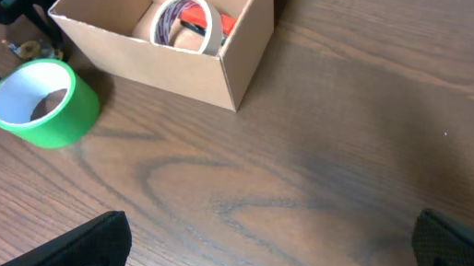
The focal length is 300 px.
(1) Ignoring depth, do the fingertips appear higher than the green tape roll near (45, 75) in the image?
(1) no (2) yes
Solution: (1)
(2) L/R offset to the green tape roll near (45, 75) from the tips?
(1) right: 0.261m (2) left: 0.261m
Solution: (2)
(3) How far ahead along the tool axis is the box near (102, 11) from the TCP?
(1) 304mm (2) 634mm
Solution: (1)
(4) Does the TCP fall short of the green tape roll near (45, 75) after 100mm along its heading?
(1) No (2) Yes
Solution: (2)
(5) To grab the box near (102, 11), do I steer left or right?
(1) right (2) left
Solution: (2)
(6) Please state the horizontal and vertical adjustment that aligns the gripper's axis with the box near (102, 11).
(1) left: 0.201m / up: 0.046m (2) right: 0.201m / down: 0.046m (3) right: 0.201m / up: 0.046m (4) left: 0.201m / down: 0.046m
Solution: (1)
